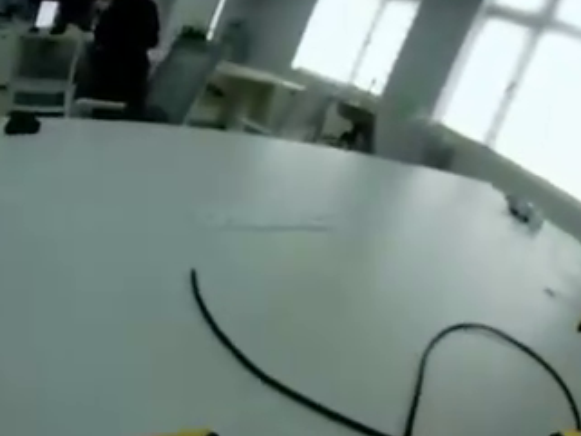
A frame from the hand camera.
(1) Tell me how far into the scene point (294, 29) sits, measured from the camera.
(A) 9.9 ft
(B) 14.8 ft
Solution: (B) 14.8 ft
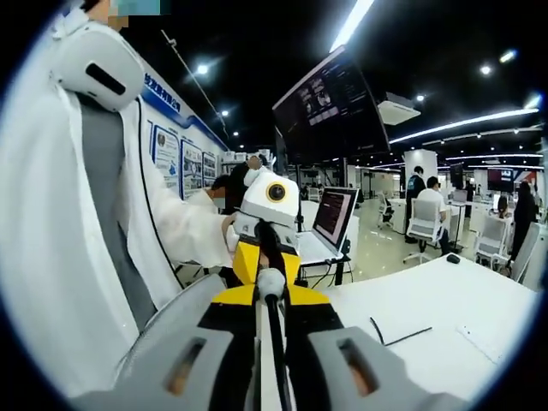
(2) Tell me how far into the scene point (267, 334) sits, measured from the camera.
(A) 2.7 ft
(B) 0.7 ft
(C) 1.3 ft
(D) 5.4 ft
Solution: (C) 1.3 ft
